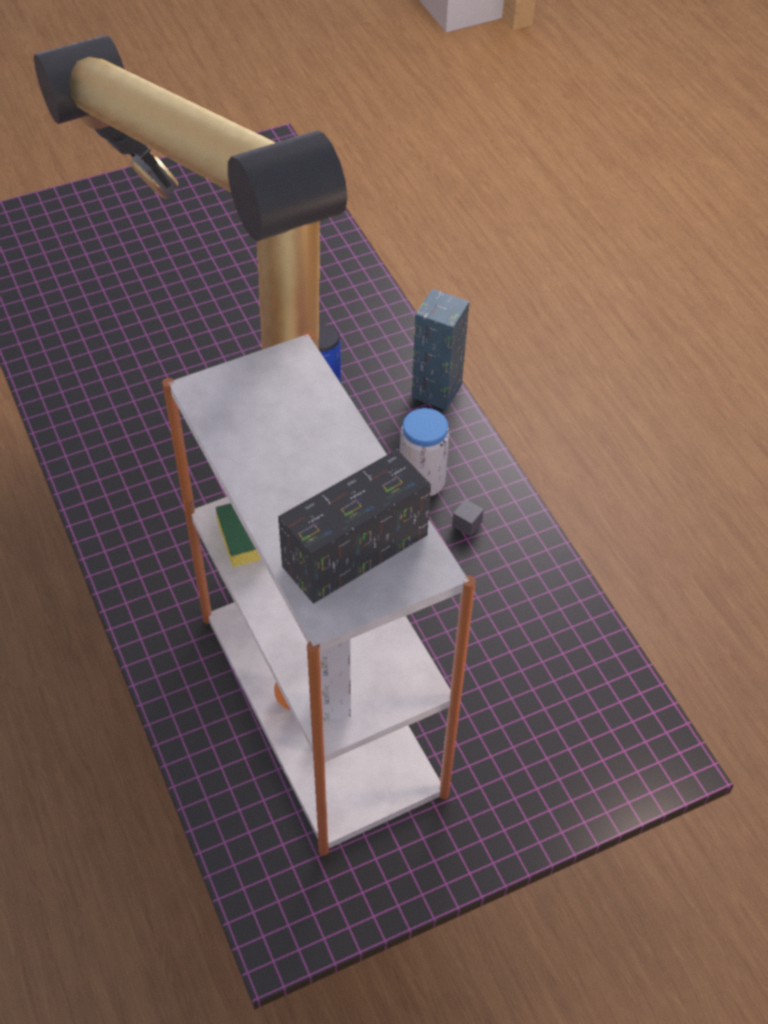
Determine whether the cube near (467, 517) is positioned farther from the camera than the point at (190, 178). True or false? false
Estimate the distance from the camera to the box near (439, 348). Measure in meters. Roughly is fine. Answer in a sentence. It's roughly 2.3 metres from the lens.
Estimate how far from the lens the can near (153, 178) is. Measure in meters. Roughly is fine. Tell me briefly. 2.2 metres or so.
